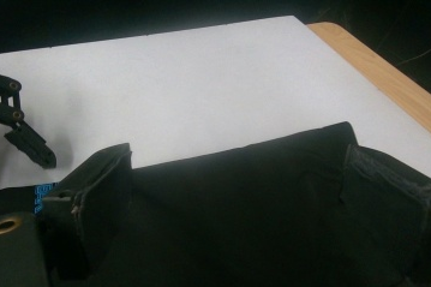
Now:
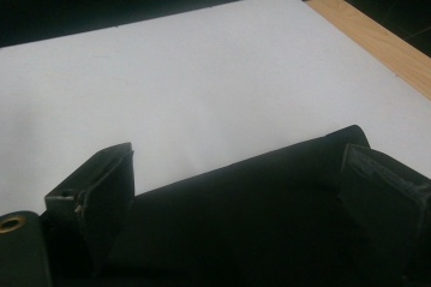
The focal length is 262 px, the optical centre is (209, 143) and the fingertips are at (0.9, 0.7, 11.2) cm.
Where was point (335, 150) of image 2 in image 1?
[329, 142]
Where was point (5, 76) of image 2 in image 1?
[57, 69]
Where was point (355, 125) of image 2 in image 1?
[346, 122]
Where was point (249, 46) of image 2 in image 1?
[257, 58]
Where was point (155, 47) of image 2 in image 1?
[180, 54]
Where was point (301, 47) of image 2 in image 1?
[301, 61]
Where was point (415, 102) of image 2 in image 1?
[392, 111]
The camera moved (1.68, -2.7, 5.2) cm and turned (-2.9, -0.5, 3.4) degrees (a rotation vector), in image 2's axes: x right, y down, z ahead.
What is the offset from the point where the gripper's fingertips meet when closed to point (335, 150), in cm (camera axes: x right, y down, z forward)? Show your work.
Match in image 1: (329, 142)
Lens distortion: small
With the camera's turn undone = (329, 142) rotated by (2.9, 0.5, -3.4) degrees = (331, 121)
Disparity in y = 121 - 150 = -29 px
Pixels from centre = 121 - 143 = -22 px
Depth = (focal length * move down - pixels from centre * move ahead) / disparity = (262 * (-2.7) - (-22) * 5.2) / (-29) = (-707.4 - (-114.4)) / (-29) = -593 / (-29) = 20.4 cm
Right of the camera = (x - centre x) * depth / focal length = (335 - 209) * 20.4 / 262 = 9.8 cm
Down from the camera = (y - centre y) * depth / focal length = (150 - 143) * 20.4 / 262 = 0.5 cm
From the fingertips = (right, down, depth) - fingertips = (9.8, 0.5, 20.4) - (0.9, 0.7, 11.2) = (8.9, -0.2, 9.2) cm
Is that point where the fingertips would close? no
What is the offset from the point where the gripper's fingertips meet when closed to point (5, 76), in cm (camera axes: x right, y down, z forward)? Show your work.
Match in image 1: (57, 69)
Lens distortion: small
With the camera's turn undone = (57, 69) rotated by (2.9, 0.5, -3.4) degrees = (53, 64)
Disparity in x = 53 - 5 = 48 px
Pixels from centre = 53 - 209 = -156 px
Depth = (focal length * move right - pixels from centre * move ahead) / disparity = (262 * 1.68 - (-156) * 5.2) / 48 = (440.16 - (-811.2)) / 48 = 1251.36 / 48 = 26.1 cm
Right of the camera: about -20.6 cm
Down from the camera: about -6.8 cm
From the fingertips = (right, down, depth) - fingertips = (-20.6, -6.8, 26.1) - (0.9, 0.7, 11.2) = (-21.5, -7.5, 14.9) cm
Is that point where the fingertips would close? no
